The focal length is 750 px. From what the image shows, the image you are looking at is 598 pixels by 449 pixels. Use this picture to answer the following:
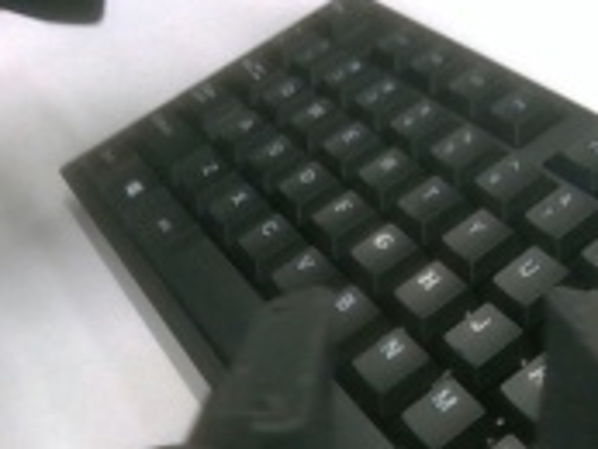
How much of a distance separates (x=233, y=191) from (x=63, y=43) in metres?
0.18

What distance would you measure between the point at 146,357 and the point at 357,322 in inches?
2.76

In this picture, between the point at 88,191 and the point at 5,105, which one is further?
the point at 5,105

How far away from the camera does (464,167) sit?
19.6 centimetres

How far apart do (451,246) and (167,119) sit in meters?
0.12

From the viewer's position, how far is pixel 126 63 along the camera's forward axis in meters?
0.33

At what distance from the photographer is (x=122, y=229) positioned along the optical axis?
23.1 cm

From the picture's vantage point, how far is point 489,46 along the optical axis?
0.886ft

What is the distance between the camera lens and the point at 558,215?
6.89 inches

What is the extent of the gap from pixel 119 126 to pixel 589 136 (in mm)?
179

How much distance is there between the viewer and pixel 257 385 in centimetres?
7.7

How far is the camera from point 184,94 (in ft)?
0.87

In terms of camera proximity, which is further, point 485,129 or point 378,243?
point 485,129

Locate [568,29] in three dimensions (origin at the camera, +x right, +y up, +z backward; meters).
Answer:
(0.095, 0.068, -0.264)

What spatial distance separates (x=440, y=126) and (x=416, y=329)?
69mm

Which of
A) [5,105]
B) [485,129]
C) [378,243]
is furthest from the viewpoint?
[5,105]

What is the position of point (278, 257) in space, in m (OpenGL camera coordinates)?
(-0.005, -0.009, -0.197)

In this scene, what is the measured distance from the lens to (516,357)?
0.16m

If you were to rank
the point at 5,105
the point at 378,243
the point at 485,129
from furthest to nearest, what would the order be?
the point at 5,105, the point at 485,129, the point at 378,243

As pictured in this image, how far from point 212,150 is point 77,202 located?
61mm

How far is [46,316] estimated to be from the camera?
0.771 ft

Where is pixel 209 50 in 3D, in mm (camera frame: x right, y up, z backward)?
(-35, 70, -319)

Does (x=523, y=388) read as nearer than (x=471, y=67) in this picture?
Yes
